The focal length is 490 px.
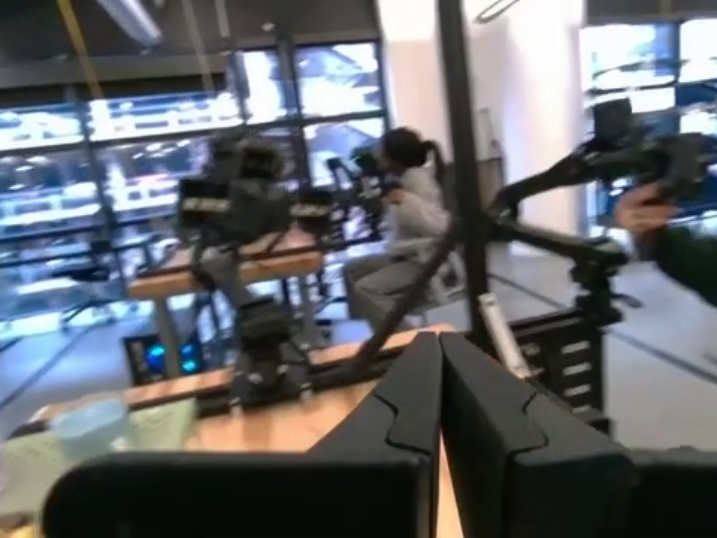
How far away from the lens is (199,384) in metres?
0.91

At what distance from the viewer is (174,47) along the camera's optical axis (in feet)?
12.43

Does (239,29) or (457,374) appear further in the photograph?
(239,29)

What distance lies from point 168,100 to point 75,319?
6.409 ft

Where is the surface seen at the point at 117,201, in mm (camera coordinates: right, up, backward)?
(-1915, 541, -4010)

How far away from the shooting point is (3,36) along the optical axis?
3751 mm

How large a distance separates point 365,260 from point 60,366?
2.54m

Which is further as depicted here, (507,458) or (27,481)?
(27,481)

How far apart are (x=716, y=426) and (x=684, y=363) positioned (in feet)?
1.80

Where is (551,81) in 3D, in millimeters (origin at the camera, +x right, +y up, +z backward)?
(1527, 1478, -3706)

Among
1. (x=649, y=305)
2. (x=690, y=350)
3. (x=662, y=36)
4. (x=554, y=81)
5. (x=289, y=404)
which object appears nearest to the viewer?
(x=289, y=404)

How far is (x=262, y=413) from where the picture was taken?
770 mm

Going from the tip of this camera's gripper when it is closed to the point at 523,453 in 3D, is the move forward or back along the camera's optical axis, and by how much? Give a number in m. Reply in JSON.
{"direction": "back", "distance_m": 0.052}

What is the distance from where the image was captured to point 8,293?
4147mm

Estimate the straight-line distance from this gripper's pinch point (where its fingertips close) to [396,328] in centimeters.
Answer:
71.3

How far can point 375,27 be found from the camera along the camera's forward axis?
3792mm

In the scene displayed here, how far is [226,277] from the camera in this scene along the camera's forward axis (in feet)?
2.41

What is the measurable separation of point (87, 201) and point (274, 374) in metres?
3.86

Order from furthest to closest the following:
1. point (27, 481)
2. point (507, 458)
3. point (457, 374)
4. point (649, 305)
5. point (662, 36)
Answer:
point (662, 36) → point (649, 305) → point (27, 481) → point (457, 374) → point (507, 458)

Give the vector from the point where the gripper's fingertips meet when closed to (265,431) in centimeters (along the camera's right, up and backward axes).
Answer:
(-15.4, -21.7, -60.8)

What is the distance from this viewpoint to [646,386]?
2121 millimetres

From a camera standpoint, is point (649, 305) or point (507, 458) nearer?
point (507, 458)

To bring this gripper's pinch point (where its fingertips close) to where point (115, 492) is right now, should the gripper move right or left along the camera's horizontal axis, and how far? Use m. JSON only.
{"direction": "left", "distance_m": 0.037}

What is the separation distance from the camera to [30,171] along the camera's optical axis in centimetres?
394.6

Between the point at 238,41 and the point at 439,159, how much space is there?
2.25 m

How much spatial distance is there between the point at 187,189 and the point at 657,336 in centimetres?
276.5

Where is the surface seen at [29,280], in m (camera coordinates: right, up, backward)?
(-2.667, -0.093, -4.121)
